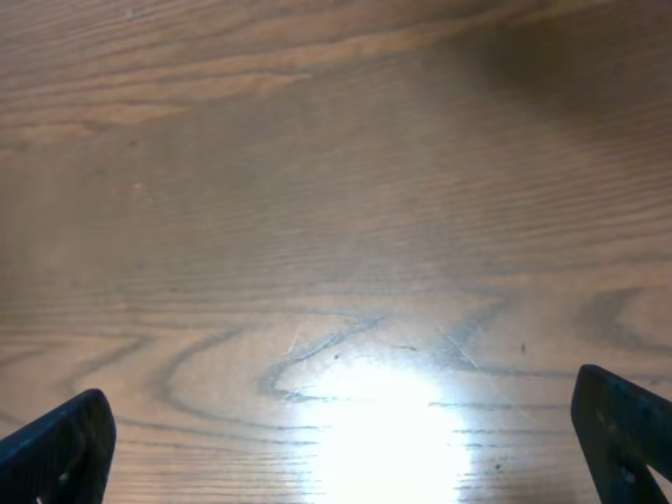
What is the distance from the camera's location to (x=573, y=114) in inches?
11.40

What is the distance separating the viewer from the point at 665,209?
278mm

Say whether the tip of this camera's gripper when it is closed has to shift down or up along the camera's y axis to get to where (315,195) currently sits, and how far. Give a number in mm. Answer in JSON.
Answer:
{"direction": "up", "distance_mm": 76}

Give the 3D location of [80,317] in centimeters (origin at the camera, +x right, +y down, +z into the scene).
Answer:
(-22.3, 5.7, 39.2)

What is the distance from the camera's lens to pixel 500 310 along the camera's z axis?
0.997 feet

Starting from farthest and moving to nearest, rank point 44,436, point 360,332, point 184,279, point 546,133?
point 184,279
point 360,332
point 546,133
point 44,436

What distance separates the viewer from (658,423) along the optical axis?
0.229 feet

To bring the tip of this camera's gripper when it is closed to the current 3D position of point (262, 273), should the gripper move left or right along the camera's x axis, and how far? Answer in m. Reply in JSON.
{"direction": "left", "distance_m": 0.055}

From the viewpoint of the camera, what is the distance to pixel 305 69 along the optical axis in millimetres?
335

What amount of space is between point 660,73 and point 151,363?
416 mm

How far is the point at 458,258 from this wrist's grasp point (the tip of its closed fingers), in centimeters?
23.3

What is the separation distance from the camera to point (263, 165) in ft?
1.135

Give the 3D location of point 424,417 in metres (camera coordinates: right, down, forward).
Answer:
(0.062, 0.116, 0.317)

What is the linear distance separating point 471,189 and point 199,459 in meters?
0.297

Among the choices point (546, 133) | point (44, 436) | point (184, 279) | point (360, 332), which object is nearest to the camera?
point (44, 436)

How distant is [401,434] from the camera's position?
32.2 centimetres

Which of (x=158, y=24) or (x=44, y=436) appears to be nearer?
(x=44, y=436)

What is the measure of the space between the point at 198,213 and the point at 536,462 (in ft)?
0.992

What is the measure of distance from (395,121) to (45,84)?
316mm

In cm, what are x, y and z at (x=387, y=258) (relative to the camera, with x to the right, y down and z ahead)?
(3.6, 0.4, 32.3)

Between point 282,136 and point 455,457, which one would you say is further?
point 282,136

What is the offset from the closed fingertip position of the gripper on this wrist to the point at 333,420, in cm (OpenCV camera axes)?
(0.0, 9.0, 24.0)

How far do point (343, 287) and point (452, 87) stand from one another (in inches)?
6.21

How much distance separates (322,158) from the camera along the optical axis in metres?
0.333

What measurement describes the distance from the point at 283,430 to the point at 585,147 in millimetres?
289

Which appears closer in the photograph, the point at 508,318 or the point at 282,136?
the point at 508,318

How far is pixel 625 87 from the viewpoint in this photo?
0.282 metres
